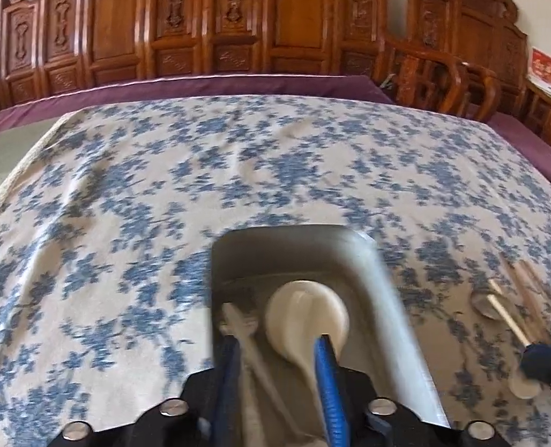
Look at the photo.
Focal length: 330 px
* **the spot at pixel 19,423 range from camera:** 15.2 cm
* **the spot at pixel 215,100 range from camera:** 59.2 cm
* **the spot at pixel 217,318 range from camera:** 22.2 cm
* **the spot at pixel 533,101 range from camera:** 114.7 cm
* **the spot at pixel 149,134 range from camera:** 47.8 cm
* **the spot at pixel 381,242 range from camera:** 32.2 cm
